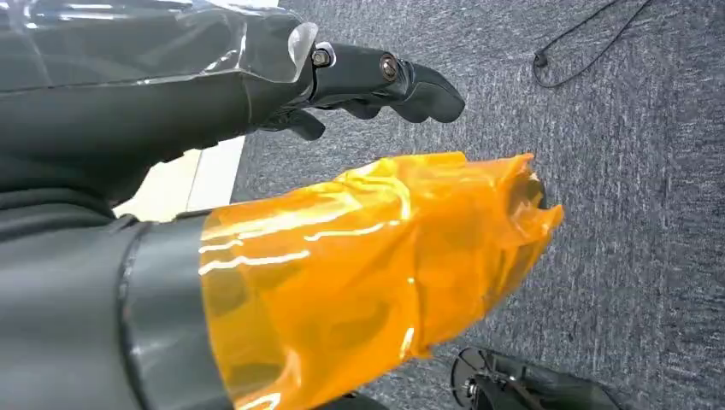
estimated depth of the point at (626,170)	494 mm
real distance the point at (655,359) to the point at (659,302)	68 mm
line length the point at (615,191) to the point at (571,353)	229 mm
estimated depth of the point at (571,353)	495 mm
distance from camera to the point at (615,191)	498 mm
